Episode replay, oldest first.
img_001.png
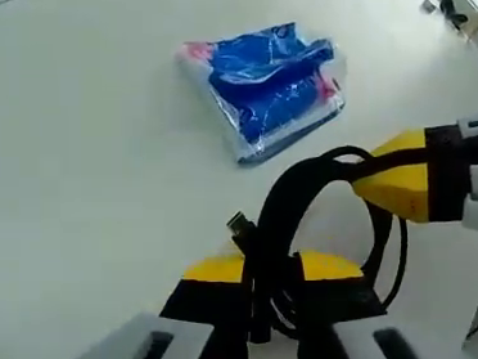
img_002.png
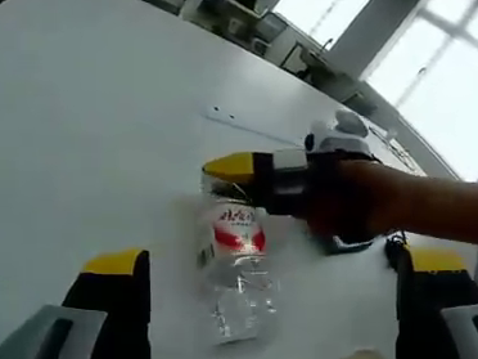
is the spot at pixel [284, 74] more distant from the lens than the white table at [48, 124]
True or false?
True.
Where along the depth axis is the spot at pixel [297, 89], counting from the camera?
40.1 inches.
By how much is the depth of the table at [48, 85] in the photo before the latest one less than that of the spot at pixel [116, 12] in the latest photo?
15.0 inches.
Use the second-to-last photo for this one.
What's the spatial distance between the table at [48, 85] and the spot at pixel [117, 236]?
4.7 inches.
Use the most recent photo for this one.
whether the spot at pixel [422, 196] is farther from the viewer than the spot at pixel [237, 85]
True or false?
False.
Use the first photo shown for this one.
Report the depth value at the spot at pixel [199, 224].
6.4 inches.
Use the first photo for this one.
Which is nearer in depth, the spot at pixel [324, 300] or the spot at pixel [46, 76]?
The spot at pixel [324, 300].
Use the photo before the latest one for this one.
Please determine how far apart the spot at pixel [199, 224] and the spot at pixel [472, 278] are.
12.9 inches.
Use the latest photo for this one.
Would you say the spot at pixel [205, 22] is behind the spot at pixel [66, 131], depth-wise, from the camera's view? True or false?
True.
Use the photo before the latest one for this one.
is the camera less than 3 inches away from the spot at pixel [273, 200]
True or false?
False.
